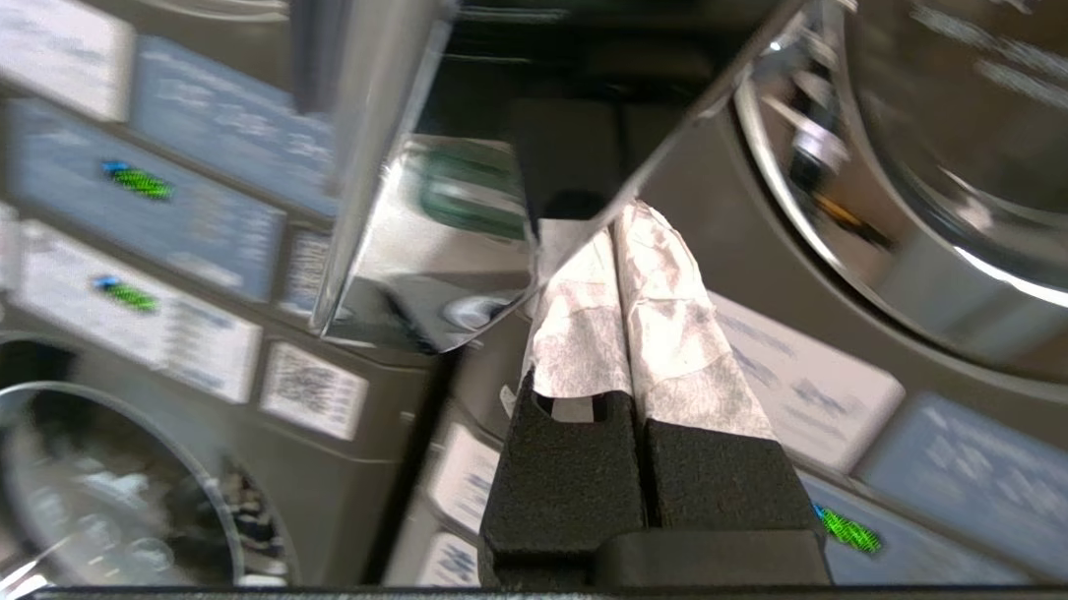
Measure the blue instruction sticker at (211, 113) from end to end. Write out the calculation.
Physical size: about 19.7 cm
Edges: (137, 80), (334, 168)
Apparent size = sqrt((334 - 137)^2 + (168 - 80)^2) = 216 px
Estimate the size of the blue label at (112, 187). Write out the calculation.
Physical size: about 29.1 cm
Edges: (11, 141), (274, 261)
Apparent size = sqrt((274 - 11)^2 + (261 - 141)^2) = 289 px
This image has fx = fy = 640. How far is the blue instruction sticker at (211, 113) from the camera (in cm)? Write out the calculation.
Distance from the camera = focal length * physical size / apparent size = 640 * 19.7 / 216 = 58.4 cm
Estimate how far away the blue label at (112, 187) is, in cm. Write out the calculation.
Distance from the camera = focal length * physical size / apparent size = 640 * 29.1 / 289 = 64.4 cm
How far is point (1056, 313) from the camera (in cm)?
42.4
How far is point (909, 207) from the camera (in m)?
0.426
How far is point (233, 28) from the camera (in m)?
0.535
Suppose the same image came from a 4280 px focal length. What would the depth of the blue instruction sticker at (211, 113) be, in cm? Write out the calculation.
Distance from the camera = focal length * physical size / apparent size = 4280 * 19.7 / 216 = 390.4 cm
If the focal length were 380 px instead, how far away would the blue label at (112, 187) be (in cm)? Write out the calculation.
Distance from the camera = focal length * physical size / apparent size = 380 * 29.1 / 289 = 38.3 cm
